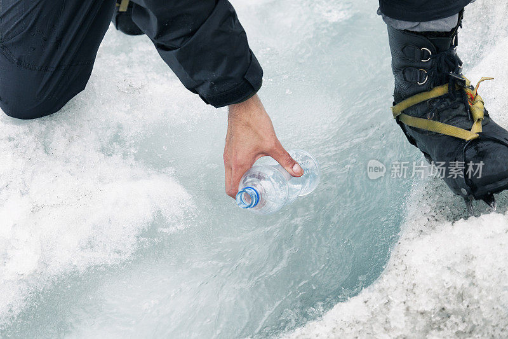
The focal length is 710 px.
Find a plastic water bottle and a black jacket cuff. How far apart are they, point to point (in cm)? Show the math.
Plastic water bottle: pixel (277, 184), depth ≈ 118.3 cm
Black jacket cuff: pixel (240, 88), depth ≈ 105.8 cm
Difference in the image plane ≈ 15.6 cm
Depth difference = 118.3 - 105.8 = 12.5 cm
Straight-line distance = √(difference in the image plane² + depth difference²) = √(15.6² + 12.5²) = 20.0 cm
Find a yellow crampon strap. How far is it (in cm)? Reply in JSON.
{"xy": [441, 126], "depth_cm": 117.9}
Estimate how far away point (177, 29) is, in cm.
101.8
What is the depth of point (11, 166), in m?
1.311
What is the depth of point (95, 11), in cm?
132.8
